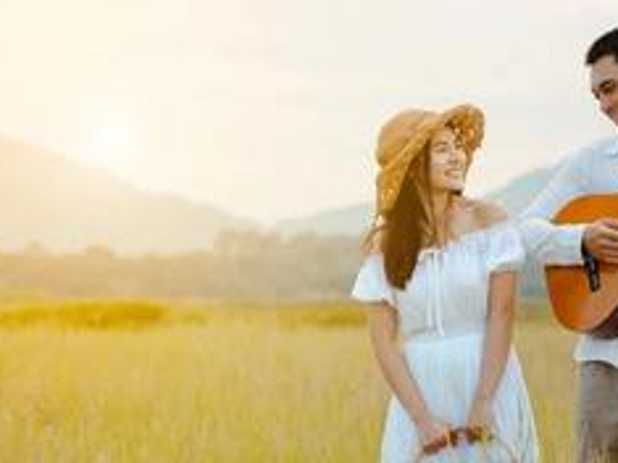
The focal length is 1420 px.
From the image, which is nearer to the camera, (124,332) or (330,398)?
(330,398)

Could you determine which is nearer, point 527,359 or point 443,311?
point 443,311

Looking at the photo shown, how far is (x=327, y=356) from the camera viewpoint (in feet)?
53.5

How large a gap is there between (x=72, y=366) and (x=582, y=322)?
391 inches

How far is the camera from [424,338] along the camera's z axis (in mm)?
5047

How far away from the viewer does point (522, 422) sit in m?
5.08

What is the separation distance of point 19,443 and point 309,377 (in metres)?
4.89

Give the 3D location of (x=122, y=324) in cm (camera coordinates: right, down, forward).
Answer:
(-348, 175, 2639)

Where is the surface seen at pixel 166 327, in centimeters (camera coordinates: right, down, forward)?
(-243, 165, 2421)

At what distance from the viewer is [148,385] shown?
40.0 ft

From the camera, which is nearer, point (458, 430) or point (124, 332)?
point (458, 430)

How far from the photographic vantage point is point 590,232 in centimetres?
513

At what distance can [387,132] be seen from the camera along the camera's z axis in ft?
16.3

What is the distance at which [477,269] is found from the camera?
16.3 feet

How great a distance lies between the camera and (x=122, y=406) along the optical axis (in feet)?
35.3

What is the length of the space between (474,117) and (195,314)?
27265 mm

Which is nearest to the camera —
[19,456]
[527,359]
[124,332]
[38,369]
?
[19,456]

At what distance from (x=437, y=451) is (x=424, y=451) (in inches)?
2.0

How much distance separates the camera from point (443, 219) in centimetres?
499

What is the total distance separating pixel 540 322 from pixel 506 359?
28920 mm

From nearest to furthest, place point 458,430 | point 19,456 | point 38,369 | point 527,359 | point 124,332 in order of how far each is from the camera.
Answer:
point 458,430, point 19,456, point 38,369, point 527,359, point 124,332

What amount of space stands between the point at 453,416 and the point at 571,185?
1074mm

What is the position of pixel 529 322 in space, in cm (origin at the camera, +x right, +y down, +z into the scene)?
(529, 218, 3380)
